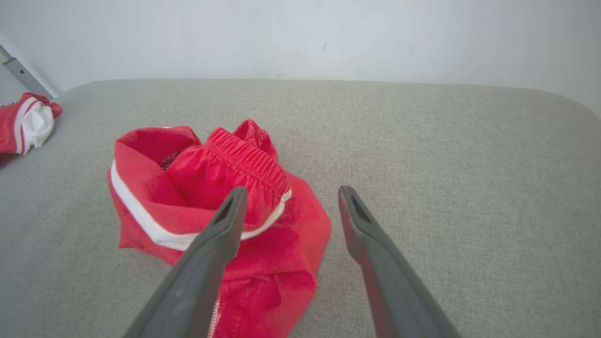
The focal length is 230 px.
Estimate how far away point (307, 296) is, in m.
0.15
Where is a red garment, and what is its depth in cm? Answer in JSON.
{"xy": [178, 175], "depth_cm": 15.4}
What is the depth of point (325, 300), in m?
0.17
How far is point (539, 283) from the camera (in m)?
0.16
